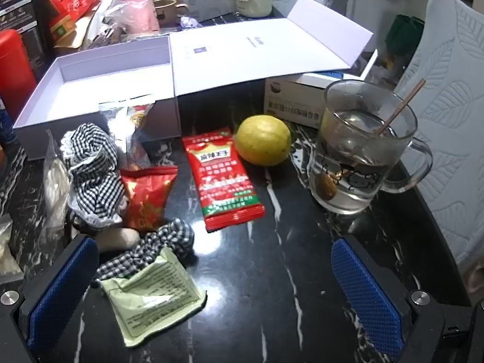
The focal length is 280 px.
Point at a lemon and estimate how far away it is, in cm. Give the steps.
Position in the image: (263, 136)
Endpoints: (237, 132), (289, 148)
Size in the image = sqrt((289 - 237)**2 + (148 - 132)**2) = 54 px
Actual size ~ 5.8 cm
Depth = focal length * actual size / size in the image = 280 * 5.8 / 54 = 30.1 cm
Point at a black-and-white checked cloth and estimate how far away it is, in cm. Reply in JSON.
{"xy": [176, 234], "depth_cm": 22.2}
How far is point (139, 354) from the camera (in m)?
0.174
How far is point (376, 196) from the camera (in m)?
0.273
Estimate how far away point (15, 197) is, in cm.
29.0
